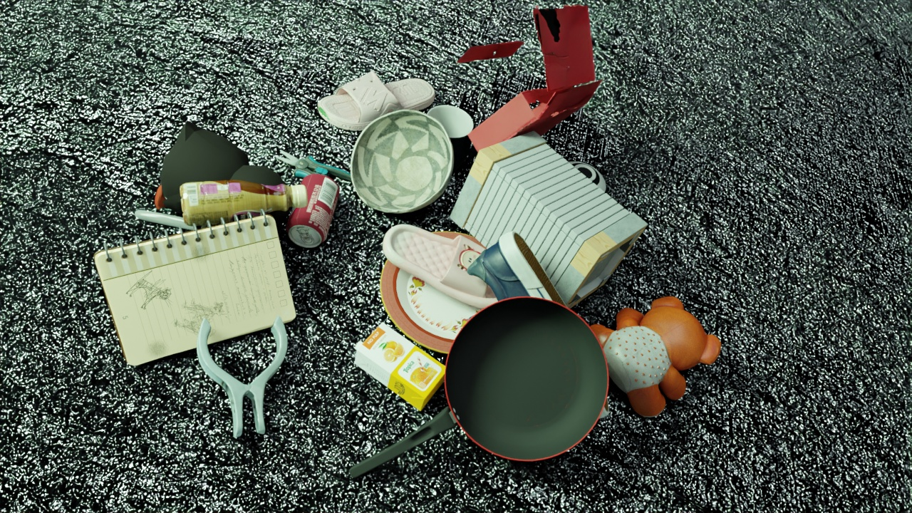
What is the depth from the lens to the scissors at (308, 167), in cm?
111.5
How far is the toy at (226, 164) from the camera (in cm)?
98.6
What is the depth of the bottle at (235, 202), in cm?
90.8
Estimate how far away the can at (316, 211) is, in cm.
103.6
